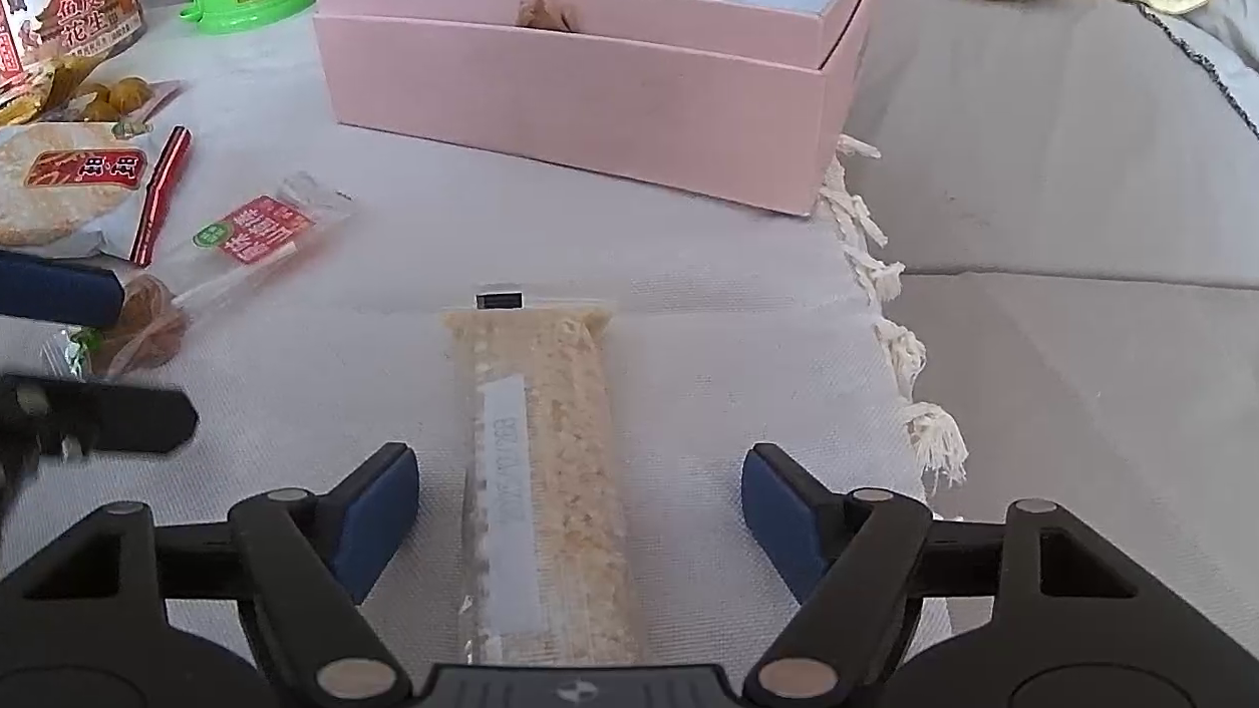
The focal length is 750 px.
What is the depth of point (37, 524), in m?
0.148
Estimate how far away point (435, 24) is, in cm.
24.6
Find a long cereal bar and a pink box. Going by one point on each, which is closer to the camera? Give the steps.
Long cereal bar: at (543, 468), depth ≈ 13.1 cm
Pink box: at (583, 107), depth ≈ 24.1 cm
Compare the depths: 13.1 < 24.1
Closer: long cereal bar
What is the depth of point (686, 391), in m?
0.180
